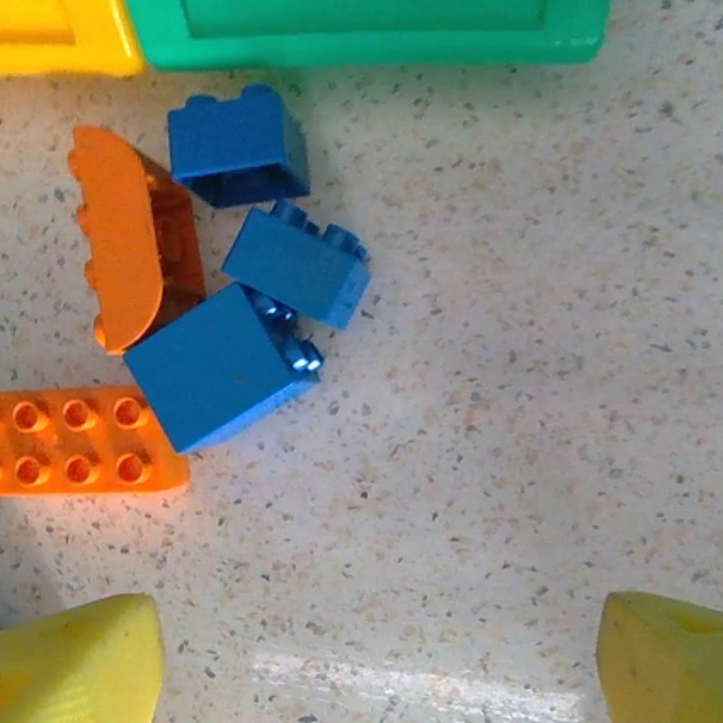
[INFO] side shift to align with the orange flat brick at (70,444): Left by 9.0 centimeters
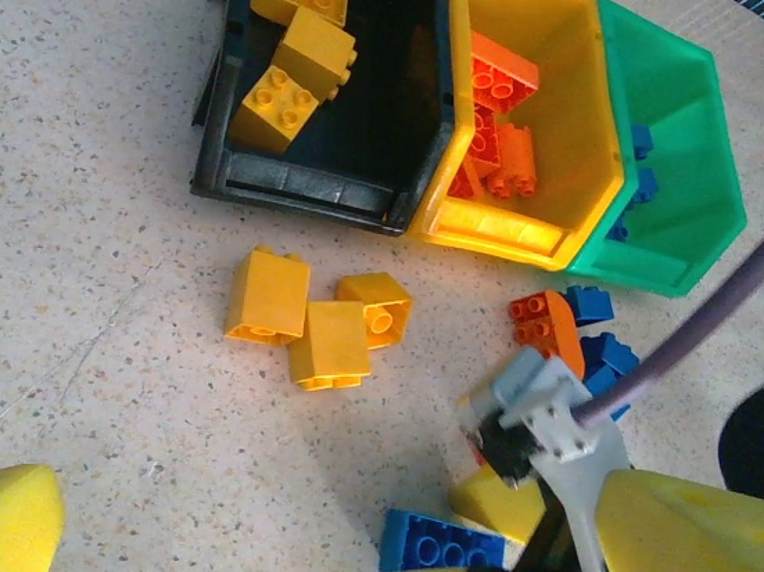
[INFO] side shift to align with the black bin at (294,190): Left by 1.8 centimeters
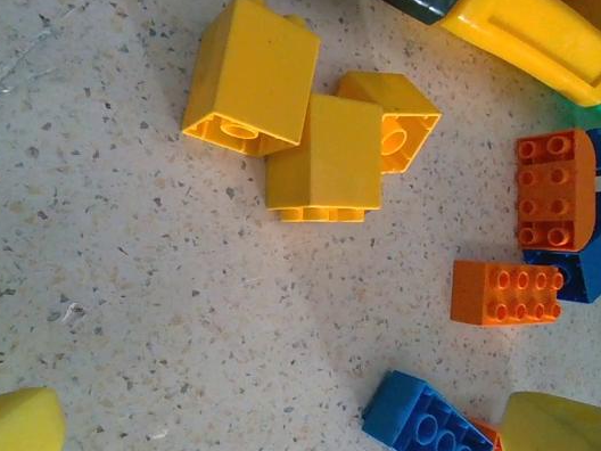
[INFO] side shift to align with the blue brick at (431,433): Right by 6.7 centimeters
